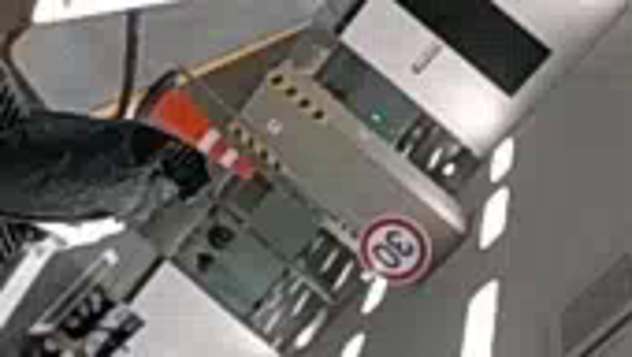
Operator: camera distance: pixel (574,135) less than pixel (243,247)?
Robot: Yes.
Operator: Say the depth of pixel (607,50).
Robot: About 8.40 m from the camera.
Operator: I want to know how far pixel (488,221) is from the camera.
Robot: Depth: 7.52 m.
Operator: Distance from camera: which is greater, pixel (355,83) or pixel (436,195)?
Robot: Pixel (355,83) lies farther out.
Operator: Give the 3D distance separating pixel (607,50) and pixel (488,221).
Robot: Best guess: 2.39 m.
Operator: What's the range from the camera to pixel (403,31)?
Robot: About 8.99 m from the camera.
